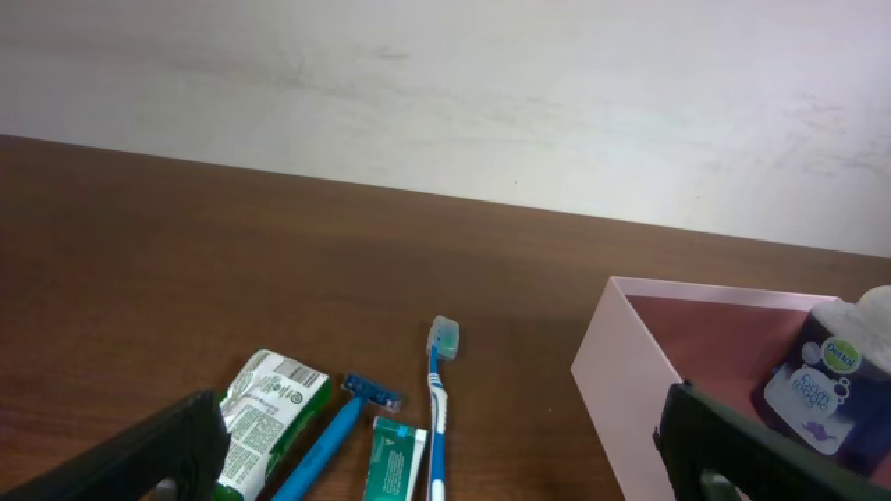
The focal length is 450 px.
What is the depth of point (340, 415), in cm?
27.5
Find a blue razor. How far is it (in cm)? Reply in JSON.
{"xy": [366, 390], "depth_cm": 30.0}
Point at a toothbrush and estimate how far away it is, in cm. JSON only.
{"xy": [443, 331], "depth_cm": 36.0}
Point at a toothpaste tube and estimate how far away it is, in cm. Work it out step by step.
Pixel: (400, 440)
Endpoints: (371, 458), (418, 465)
Apparent size = sqrt((418 - 371)**2 + (465 - 458)**2) = 48 px
Real size ~ 2.7 cm
Depth = focal length * real size / apparent size = 450 * 2.7 / 48 = 25.3 cm
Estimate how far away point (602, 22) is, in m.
0.526
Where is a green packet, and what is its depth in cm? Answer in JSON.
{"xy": [280, 390], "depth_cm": 26.2}
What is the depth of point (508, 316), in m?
0.415
